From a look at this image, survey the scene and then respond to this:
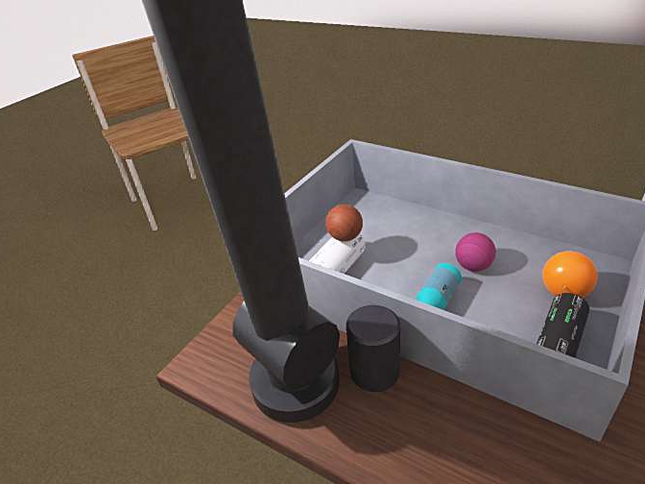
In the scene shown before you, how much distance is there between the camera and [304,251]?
961mm

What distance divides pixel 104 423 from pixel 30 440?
0.812ft

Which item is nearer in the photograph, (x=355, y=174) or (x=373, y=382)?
(x=373, y=382)

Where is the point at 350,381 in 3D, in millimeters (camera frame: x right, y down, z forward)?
(42, 207, 713)

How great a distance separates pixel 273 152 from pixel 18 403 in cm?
185.6

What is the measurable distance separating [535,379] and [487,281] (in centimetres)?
26.0

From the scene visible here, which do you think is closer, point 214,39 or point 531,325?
point 214,39

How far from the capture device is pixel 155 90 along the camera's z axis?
8.722ft

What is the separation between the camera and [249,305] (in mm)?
575

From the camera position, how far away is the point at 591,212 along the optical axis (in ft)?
2.777

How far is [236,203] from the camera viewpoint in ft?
1.523

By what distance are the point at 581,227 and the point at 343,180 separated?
48.5 centimetres

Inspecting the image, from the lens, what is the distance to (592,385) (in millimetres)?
561

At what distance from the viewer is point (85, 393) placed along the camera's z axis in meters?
1.818

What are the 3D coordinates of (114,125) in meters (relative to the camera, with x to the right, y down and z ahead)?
(-1.128, -0.633, 2.637)

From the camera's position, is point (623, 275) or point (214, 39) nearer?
point (214, 39)

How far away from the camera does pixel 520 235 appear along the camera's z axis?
93.7cm

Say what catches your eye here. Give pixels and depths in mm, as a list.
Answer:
- ball (475,252): 825 mm
- can (373,348): 631 mm
- bottle (440,286): 781 mm
